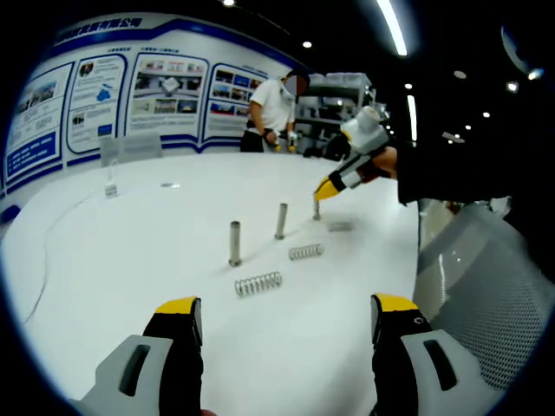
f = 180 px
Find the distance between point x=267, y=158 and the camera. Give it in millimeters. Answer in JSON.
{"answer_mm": 1173}
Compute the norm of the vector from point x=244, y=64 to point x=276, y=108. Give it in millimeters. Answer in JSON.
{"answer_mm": 1407}
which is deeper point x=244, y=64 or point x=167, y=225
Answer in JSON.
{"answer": "point x=244, y=64"}
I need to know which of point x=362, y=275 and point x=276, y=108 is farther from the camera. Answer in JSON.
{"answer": "point x=276, y=108"}
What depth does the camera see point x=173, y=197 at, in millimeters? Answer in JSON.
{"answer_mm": 386}
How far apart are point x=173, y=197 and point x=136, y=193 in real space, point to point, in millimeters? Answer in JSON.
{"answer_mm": 122}
